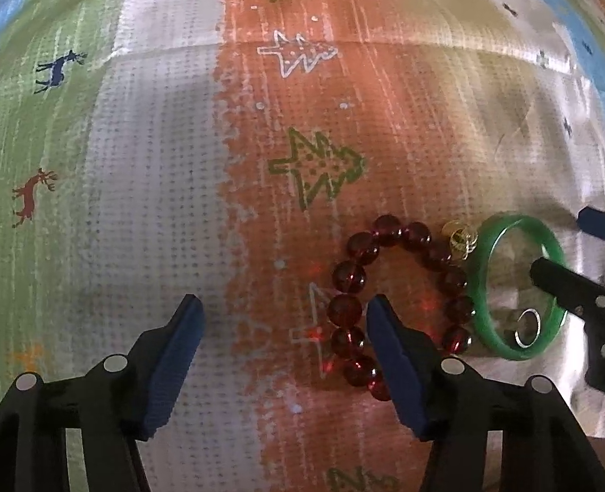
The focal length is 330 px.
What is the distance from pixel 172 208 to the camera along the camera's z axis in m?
0.127

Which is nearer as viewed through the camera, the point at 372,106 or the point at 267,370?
the point at 267,370

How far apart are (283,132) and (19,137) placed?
0.481ft

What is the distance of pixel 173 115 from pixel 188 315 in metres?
0.093

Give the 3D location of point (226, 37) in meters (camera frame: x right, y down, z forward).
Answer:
(-0.040, -0.112, 0.147)

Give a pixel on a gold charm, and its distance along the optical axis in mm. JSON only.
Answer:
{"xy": [463, 238], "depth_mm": 132}

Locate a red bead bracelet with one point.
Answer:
[349,278]

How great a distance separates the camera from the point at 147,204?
4.93 inches

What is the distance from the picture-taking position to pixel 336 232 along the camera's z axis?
0.134 meters

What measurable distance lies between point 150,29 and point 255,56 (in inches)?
2.71

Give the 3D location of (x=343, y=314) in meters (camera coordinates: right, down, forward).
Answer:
(0.016, 0.027, 0.125)

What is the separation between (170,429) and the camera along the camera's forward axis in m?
0.107

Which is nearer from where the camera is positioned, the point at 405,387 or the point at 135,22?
the point at 405,387

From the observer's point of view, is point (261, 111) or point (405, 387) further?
point (261, 111)

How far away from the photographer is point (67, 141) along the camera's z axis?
0.124m

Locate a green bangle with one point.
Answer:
[479, 291]

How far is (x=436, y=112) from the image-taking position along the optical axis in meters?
0.152

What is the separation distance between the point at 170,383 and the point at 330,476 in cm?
8.5

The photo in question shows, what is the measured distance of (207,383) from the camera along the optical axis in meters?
0.114

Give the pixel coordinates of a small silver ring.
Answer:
(517, 331)

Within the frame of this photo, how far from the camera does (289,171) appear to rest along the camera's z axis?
0.136 meters

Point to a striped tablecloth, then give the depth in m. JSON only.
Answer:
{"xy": [152, 169], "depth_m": 0.130}
